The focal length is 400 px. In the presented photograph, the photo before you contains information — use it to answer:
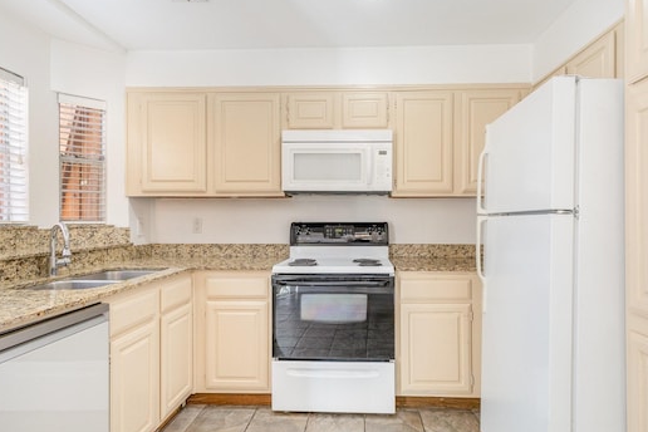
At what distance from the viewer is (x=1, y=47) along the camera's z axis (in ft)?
7.44

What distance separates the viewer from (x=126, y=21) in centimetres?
251

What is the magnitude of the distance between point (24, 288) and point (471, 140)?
105 inches

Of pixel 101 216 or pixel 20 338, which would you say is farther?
pixel 101 216

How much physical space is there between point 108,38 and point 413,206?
93.9 inches

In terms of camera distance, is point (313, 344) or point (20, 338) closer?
point (20, 338)

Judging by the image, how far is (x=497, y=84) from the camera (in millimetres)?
2761

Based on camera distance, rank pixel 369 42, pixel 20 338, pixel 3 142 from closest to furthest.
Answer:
pixel 20 338
pixel 3 142
pixel 369 42

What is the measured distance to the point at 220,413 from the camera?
8.12 ft

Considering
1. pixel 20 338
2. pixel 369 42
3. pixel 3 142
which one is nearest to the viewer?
pixel 20 338

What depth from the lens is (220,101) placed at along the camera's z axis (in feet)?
9.35

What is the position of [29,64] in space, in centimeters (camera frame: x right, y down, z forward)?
(-175, -90, 245)

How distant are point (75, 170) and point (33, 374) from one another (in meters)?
1.79

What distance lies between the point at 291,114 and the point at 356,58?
594mm

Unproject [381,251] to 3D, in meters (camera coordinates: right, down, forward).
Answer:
(0.42, 0.27, 2.96)

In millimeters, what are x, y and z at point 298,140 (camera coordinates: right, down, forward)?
(-171, -506, 2724)

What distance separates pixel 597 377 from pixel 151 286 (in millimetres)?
1973

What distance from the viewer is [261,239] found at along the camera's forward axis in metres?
3.12

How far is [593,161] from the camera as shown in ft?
4.45

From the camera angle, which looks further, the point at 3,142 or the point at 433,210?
the point at 433,210

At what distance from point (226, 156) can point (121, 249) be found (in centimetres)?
99

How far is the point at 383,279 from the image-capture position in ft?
7.99

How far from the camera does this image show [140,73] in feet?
9.54
